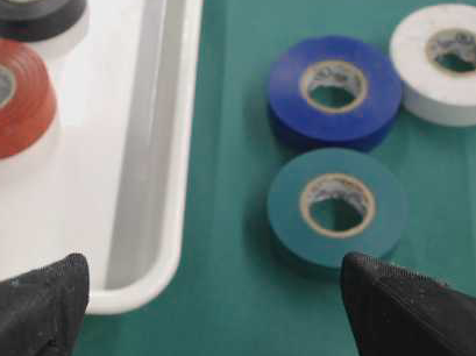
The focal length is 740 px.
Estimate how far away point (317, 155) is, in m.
0.39
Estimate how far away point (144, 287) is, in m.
0.33
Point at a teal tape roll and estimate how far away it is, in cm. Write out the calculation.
Location: (321, 175)
Opposite edges: (272, 226), (401, 187)
Span in pixels = √((401 - 272)² + (226 - 187)²) = 135 px
Physical span ≈ 7.0 cm
Depth = focal length × physical span / span in pixels = 740 × 7.0 / 135 = 38.4 cm
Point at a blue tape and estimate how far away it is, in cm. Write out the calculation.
Location: (305, 126)
Opposite edges: (269, 92), (401, 95)
Span in pixels = √((401 - 269)² + (95 - 92)²) = 132 px
Physical span ≈ 7.3 cm
Depth = focal length × physical span / span in pixels = 740 × 7.3 / 132 = 40.9 cm
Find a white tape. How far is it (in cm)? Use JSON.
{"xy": [459, 56], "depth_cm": 44.0}
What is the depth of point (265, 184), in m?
0.40
